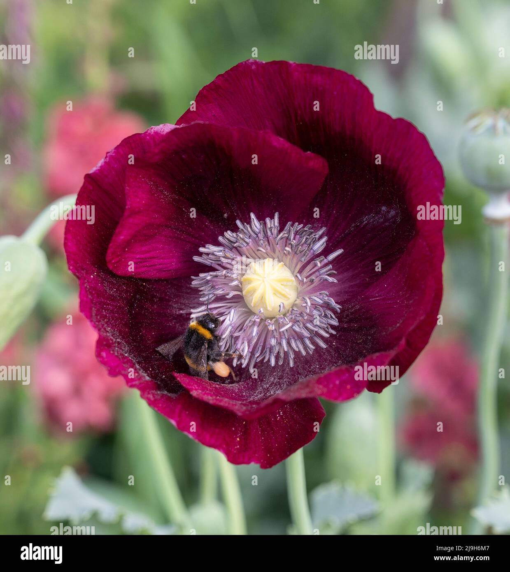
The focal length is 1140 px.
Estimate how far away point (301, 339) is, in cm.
30.9
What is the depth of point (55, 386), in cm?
39.1
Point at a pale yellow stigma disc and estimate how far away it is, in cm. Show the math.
Location: (269, 287)
Edges: (254, 262), (284, 313)
Size in pixels = sqrt((284 - 254)^2 + (313 - 262)^2) = 59 px
Actual size: about 1.6 cm
Distance from the camera = focal length * actual size / size in pixels = 1140 * 1.6 / 59 = 30.9 cm
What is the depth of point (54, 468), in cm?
42.5
